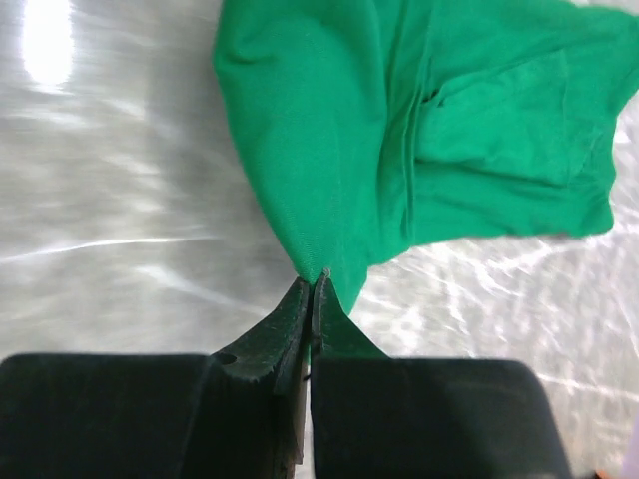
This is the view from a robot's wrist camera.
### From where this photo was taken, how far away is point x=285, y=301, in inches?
around 4.6 inches

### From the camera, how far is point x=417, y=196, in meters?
around 0.290 meters

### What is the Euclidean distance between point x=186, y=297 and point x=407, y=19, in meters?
around 0.235 meters

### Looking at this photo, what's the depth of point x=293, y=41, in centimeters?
around 19.5 centimeters

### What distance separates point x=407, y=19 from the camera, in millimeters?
around 260 millimeters

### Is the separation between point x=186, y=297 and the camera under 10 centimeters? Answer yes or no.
no

